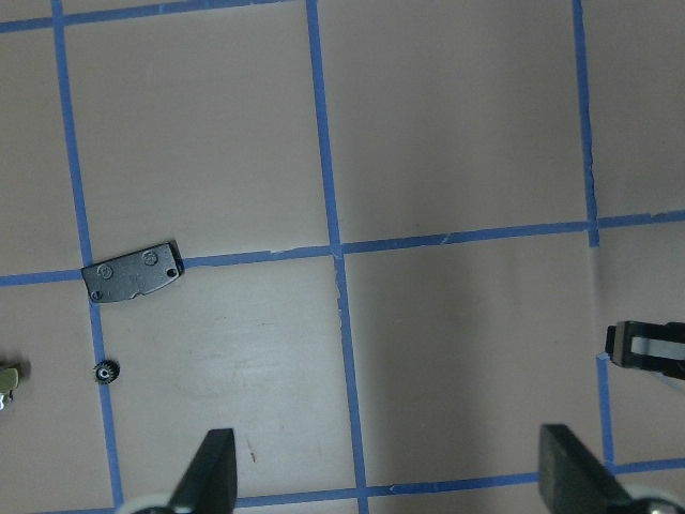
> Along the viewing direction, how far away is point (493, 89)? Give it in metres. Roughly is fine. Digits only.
0.46
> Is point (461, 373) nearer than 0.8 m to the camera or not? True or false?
True
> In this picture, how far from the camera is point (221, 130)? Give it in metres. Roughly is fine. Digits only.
0.47
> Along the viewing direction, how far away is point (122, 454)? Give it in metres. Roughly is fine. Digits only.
0.49
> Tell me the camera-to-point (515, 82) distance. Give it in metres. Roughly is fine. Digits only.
0.46
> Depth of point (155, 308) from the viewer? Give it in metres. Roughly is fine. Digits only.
0.48
